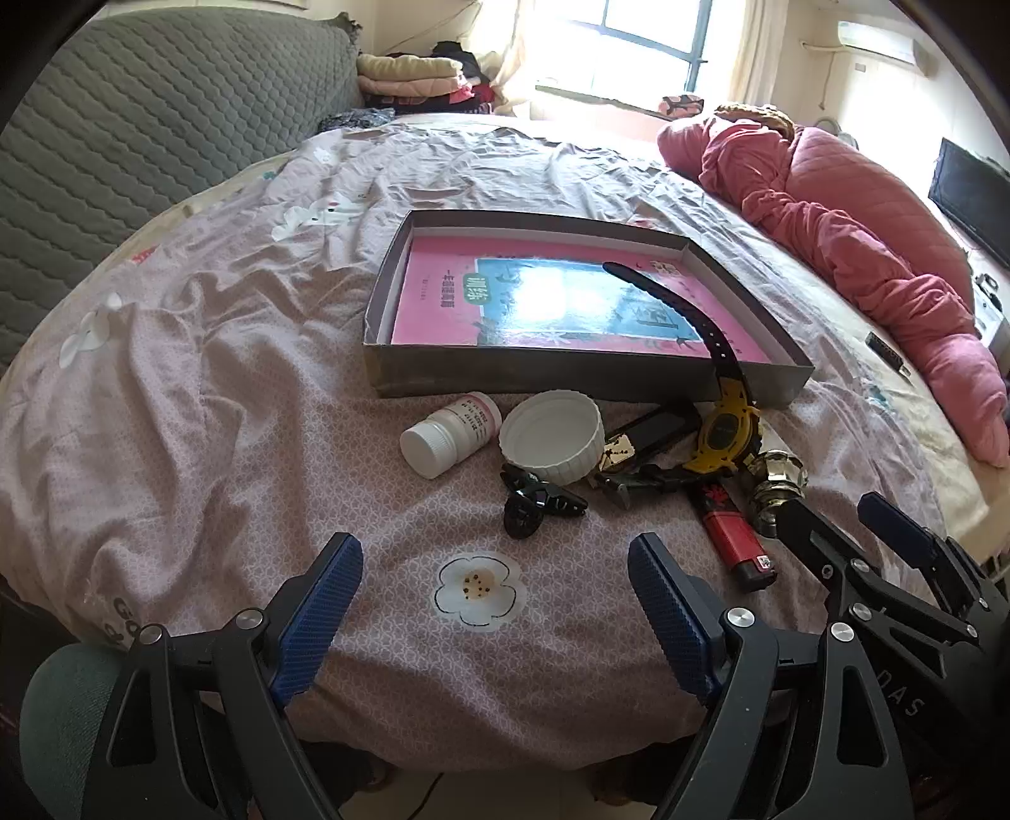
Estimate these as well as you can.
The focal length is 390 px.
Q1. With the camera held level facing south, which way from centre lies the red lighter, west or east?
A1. west

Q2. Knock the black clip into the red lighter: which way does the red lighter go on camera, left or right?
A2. right

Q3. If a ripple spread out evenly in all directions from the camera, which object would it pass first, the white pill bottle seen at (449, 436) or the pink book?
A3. the white pill bottle

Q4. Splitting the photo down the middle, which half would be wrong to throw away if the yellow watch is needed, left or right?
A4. right

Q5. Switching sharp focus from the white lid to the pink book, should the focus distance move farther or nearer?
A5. farther

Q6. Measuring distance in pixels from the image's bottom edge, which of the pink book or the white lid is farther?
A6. the pink book

